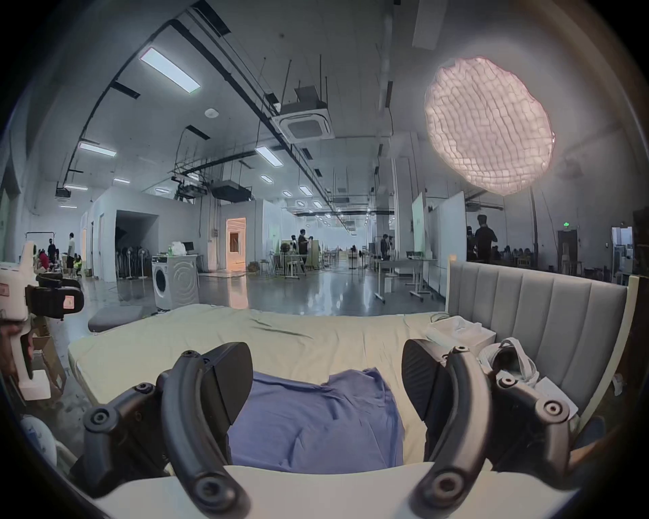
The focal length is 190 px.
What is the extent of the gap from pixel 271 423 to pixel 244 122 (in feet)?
22.851

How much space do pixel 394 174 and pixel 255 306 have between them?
5939 mm

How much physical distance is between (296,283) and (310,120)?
3.967 metres

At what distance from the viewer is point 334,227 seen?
7698 mm

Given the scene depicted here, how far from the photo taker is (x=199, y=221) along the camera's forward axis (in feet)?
22.789

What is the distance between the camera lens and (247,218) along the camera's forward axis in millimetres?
7345

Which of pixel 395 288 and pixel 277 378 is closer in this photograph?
pixel 277 378

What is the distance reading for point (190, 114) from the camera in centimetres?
376.0

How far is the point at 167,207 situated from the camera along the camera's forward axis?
551.1cm

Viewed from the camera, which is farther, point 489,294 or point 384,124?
point 384,124

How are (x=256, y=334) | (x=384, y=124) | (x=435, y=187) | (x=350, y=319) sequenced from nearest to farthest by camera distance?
(x=256, y=334)
(x=350, y=319)
(x=384, y=124)
(x=435, y=187)

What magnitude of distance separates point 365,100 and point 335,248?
5403mm

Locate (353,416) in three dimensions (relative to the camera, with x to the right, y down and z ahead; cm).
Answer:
(7.5, 40.5, 38.5)

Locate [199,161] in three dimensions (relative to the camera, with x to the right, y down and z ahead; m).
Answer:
(-5.209, -4.087, 6.257)

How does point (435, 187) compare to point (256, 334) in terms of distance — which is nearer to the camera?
point (256, 334)

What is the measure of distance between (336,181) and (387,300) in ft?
20.965

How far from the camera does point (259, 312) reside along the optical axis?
1.264 m

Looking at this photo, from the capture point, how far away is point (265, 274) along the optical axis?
22.020 ft

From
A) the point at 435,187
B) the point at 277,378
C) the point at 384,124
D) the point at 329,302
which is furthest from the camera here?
the point at 435,187

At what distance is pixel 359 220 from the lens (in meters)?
7.567

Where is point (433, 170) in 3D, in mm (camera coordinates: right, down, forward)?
(4098, -3378, 6020)

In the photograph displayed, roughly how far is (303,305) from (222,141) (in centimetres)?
655.7

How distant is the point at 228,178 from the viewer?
22.107ft
